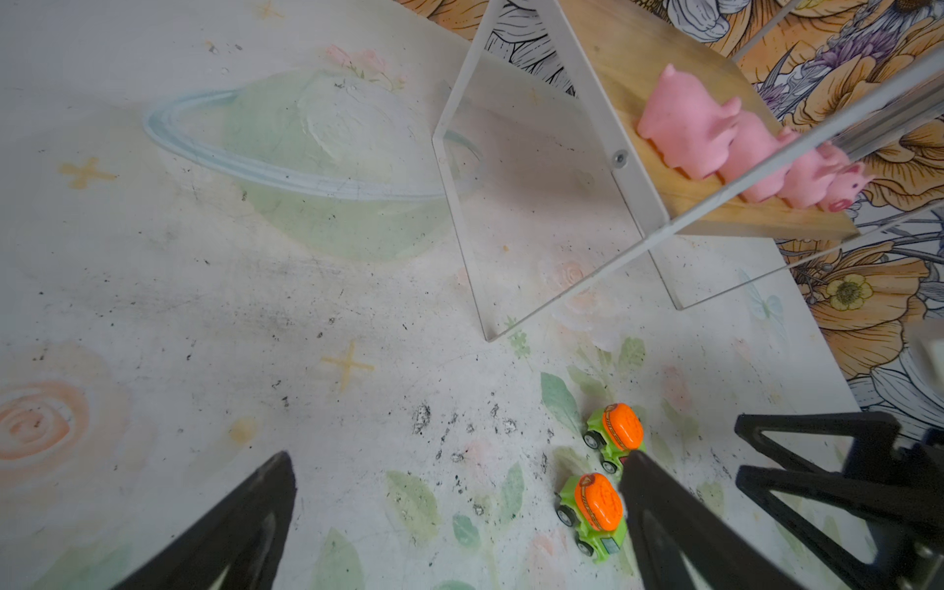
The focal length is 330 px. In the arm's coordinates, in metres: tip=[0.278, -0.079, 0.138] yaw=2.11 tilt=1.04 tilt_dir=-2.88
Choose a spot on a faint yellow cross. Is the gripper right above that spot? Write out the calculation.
Faint yellow cross: at (345, 363)
Where the gripper would land: (365, 481)
Offset right in the picture ≈ -0.022 m
Offset up in the picture ≈ 0.063 m
Picture right, in the arm's axes = (cos(yaw), sin(yaw)) = (cos(2.11), sin(2.11)) = (-0.513, 0.858)
Picture up, in the arm's axes = (-sin(yaw), cos(yaw)) = (-0.858, -0.513)
Move = offset right * picture right + offset up * picture up = -0.022 * (-0.513, 0.858) + 0.063 * (-0.858, -0.513) = (-0.043, -0.051) m
Goal = tip + move = (0.278, -0.079) + (-0.043, -0.051) = (0.235, -0.130) m
Length of the move = sqrt((-0.043)^2 + (-0.051)^2) = 0.067 m
Lined up (within 0.02 m)? 0.067 >= 0.02, so no
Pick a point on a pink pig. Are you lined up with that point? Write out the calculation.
Pink pig: at (690, 128)
Where the gripper would land: (365, 481)
Offset right in the picture ≈ 0.088 m
Offset up in the picture ≈ 0.124 m
Picture right, in the arm's axes = (cos(yaw), sin(yaw)) = (cos(2.11), sin(2.11)) = (-0.513, 0.858)
Picture up, in the arm's axes = (-sin(yaw), cos(yaw)) = (-0.858, -0.513)
Move = offset right * picture right + offset up * picture up = 0.088 * (-0.513, 0.858) + 0.124 * (-0.858, -0.513) = (-0.152, 0.012) m
Goal = tip + move = (0.278, -0.079) + (-0.152, 0.012) = (0.126, -0.067) m
Length of the move = sqrt((-0.152)^2 + 0.012^2) = 0.152 m
Lined up (within 0.02 m)? 0.152 >= 0.02, so no
